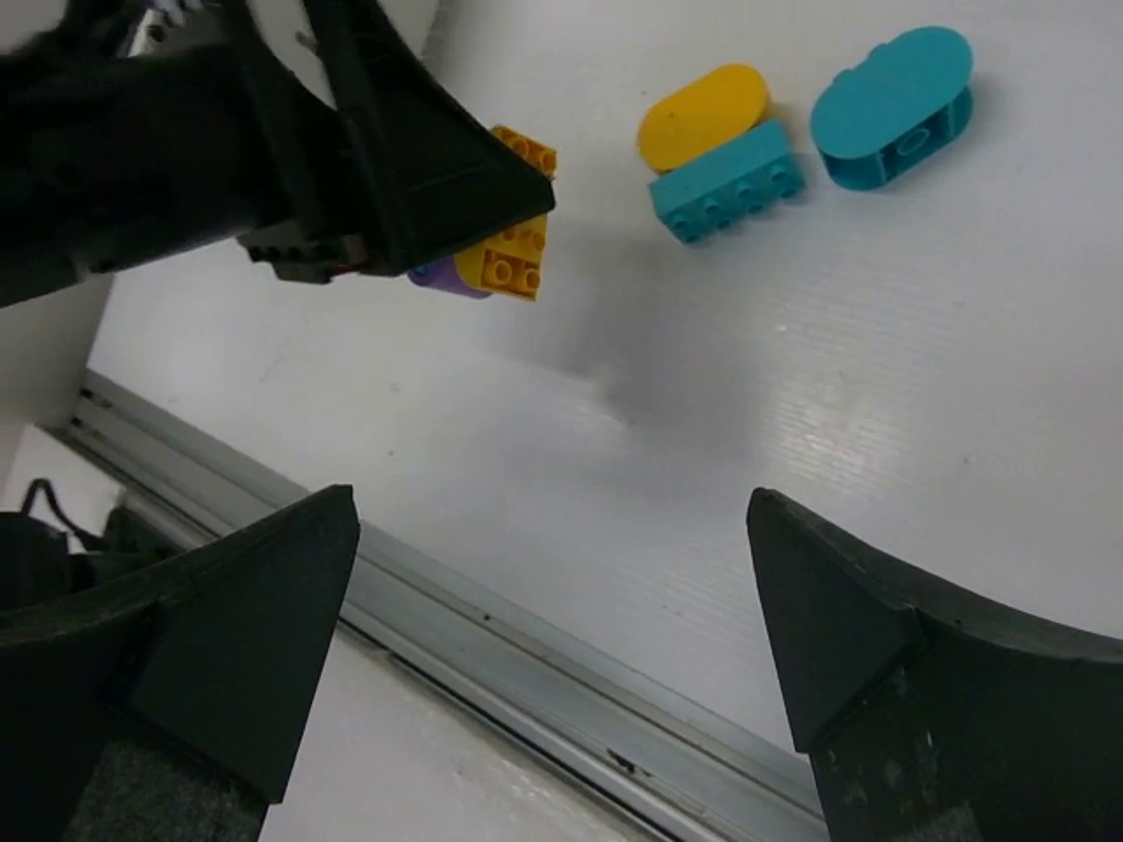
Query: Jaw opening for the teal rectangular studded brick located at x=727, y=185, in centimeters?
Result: 3.1 centimeters.
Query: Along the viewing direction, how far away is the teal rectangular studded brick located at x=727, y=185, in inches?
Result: 11.9 inches.
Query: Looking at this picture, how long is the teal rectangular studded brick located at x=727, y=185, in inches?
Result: 2.4 inches.
